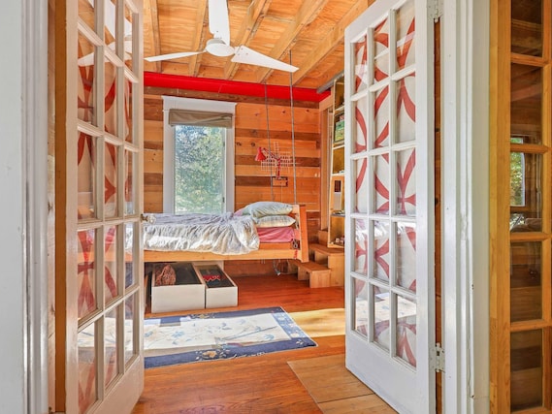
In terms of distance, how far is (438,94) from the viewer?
1.50 metres

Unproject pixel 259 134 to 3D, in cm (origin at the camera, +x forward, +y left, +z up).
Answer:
(518, 24, 105)

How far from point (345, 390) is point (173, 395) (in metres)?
0.91

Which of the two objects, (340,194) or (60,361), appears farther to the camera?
(340,194)

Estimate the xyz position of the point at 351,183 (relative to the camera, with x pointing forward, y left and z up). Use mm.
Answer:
(2159, -457, 141)

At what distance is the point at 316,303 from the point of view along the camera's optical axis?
11.5 ft

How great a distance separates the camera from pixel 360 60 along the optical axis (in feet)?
6.94

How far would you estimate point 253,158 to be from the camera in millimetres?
5145

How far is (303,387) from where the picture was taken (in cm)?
194

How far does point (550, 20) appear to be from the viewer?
145 centimetres

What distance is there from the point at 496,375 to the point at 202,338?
1886 mm

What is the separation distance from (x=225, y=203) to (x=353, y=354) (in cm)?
326

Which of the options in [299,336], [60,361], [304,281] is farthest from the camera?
[304,281]

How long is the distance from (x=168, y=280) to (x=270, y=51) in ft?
9.14

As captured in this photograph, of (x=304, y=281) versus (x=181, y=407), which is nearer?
(x=181, y=407)

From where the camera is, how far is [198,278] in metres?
3.68

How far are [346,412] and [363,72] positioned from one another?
5.95 feet

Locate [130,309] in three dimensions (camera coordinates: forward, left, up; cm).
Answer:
(168, 68, -48)

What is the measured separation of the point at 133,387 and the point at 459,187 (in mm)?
1670

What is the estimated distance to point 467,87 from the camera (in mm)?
1343

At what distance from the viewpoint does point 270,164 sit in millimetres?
5201

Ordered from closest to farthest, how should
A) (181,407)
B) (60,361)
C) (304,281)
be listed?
(60,361)
(181,407)
(304,281)

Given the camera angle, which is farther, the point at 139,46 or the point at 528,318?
the point at 139,46
